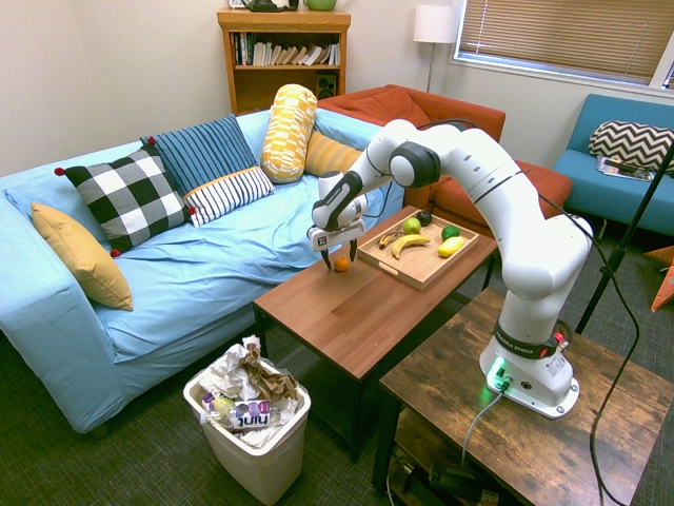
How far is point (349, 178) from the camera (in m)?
1.079
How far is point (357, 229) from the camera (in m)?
1.423
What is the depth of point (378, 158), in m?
1.012
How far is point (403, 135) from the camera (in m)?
0.955
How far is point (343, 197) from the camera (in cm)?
111.7
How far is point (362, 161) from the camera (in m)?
1.061
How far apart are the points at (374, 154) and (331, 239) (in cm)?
44.2
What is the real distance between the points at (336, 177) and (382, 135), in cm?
31.1
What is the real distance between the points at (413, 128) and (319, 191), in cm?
42.1
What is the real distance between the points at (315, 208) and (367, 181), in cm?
21.1
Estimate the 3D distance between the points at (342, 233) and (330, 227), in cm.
20.4
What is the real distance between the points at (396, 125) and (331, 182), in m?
0.355
